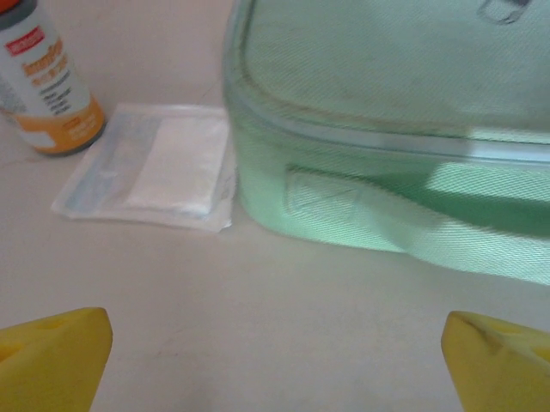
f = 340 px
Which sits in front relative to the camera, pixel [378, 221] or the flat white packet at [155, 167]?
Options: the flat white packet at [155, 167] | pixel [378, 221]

pixel [378, 221]

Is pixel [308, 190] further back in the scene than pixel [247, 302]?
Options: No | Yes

No

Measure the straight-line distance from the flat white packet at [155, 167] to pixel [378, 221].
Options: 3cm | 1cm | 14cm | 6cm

14cm

